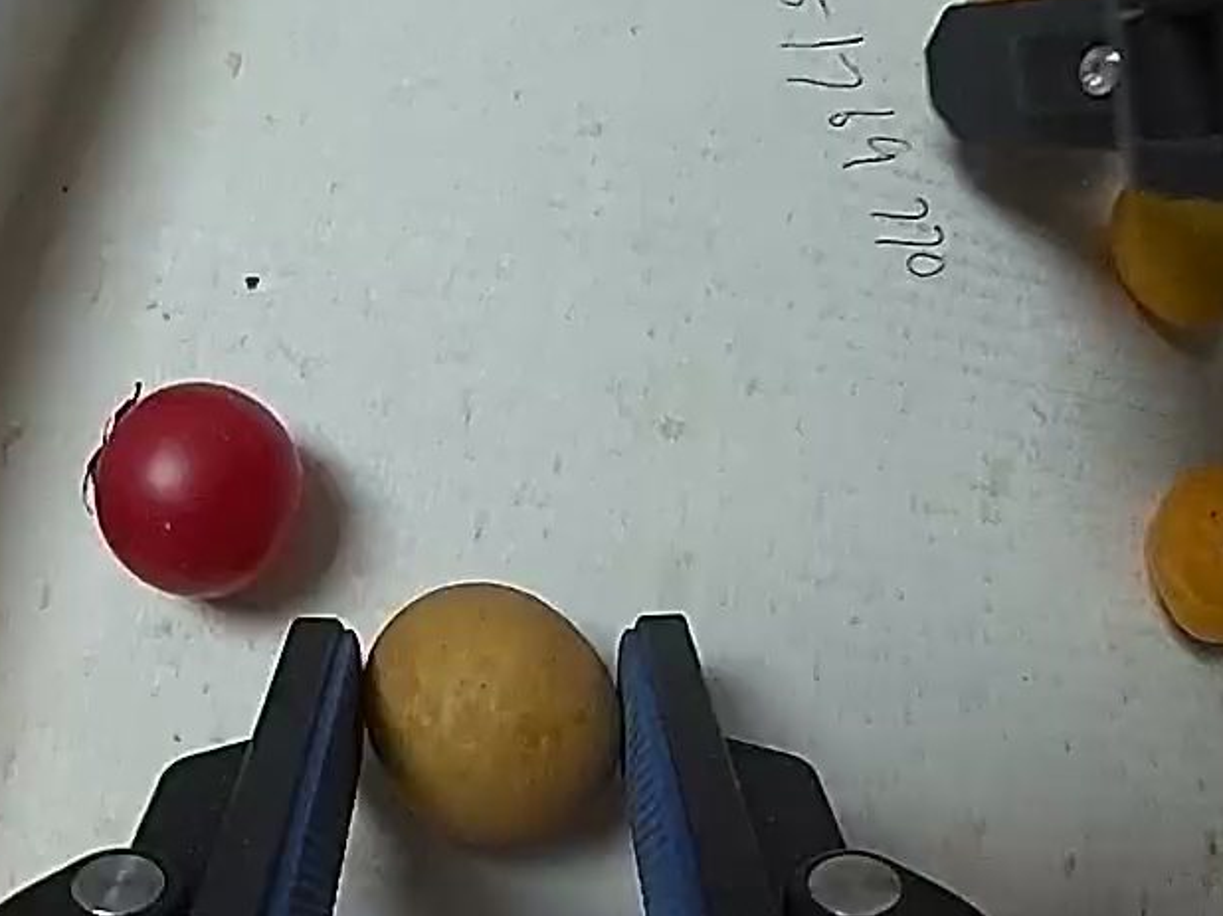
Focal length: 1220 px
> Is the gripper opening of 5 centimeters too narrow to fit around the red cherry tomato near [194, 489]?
No.
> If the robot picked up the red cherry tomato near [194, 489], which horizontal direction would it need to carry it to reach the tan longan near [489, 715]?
right
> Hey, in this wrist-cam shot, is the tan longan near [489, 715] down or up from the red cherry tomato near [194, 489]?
down
